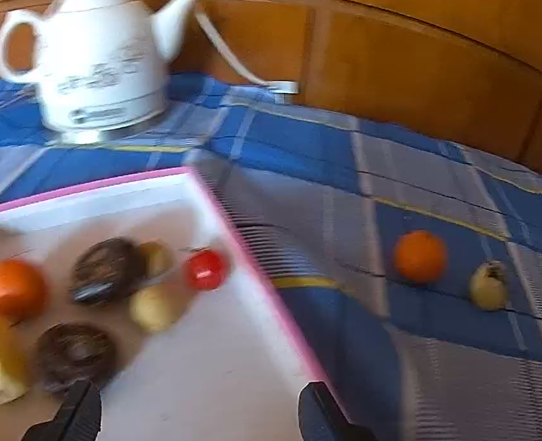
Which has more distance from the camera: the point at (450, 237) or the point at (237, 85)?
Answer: point at (237, 85)
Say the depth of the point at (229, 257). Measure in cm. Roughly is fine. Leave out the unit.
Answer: 25
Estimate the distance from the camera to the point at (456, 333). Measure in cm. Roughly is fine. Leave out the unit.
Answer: 26
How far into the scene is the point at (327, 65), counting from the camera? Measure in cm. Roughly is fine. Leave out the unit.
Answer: 54
